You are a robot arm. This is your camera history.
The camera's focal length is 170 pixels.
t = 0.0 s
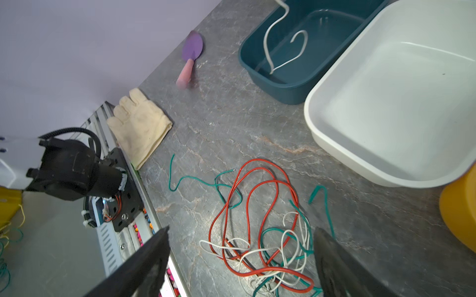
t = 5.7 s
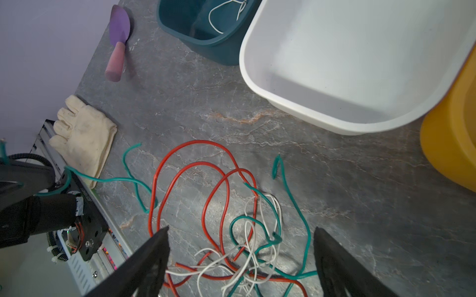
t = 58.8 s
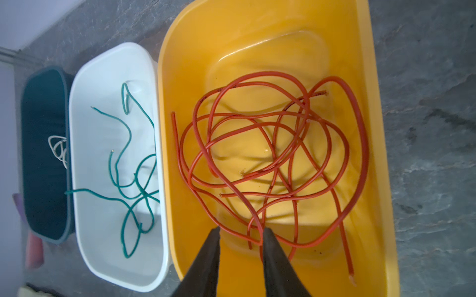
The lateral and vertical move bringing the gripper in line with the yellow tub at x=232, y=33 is 0.6 centimetres to the left and 10.4 centimetres up.
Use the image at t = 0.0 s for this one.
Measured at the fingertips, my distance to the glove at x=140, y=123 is 44.1 centimetres.
